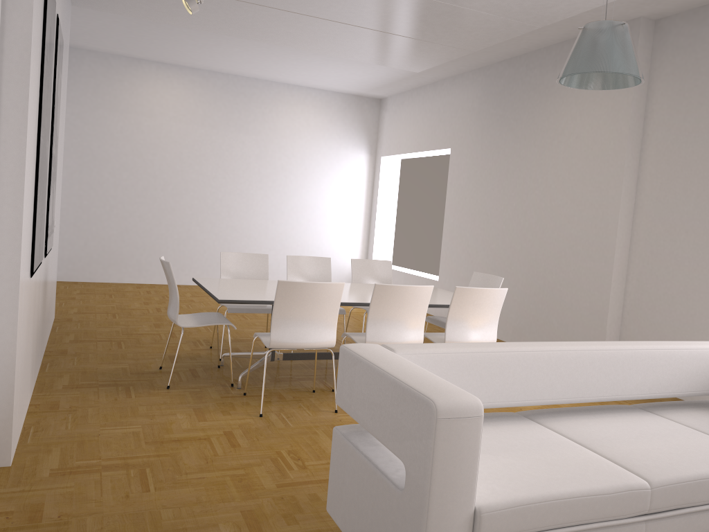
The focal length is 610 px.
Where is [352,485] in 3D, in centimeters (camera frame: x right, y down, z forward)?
(-1, 90, 238)

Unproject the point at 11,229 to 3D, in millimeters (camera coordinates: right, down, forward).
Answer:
(-1661, -114, 2972)

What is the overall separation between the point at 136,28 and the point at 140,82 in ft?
6.10

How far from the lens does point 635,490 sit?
2.21 meters

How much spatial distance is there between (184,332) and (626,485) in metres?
5.12

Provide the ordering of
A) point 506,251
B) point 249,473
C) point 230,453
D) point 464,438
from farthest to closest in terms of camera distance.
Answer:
point 506,251
point 230,453
point 249,473
point 464,438

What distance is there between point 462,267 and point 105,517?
6378mm

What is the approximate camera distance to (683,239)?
552cm

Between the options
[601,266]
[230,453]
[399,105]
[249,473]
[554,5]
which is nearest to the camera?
[249,473]

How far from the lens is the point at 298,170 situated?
10648 mm

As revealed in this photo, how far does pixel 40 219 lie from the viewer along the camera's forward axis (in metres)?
3.81

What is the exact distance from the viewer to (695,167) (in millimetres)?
5454

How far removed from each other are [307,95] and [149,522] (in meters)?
8.85

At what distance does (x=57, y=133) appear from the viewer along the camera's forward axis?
494 cm

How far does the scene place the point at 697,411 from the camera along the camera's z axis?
10.4ft

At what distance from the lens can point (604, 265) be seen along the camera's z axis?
20.1 feet

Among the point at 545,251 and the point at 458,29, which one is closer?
the point at 458,29

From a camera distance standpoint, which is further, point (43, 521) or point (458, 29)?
point (458, 29)

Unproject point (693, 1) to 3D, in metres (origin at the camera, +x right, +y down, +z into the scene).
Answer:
(2.97, -2.21, 5.38)

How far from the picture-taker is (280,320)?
161 inches

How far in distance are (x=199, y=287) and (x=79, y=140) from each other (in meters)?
2.86

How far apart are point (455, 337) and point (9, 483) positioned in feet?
9.86

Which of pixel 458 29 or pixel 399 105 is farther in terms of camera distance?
pixel 399 105
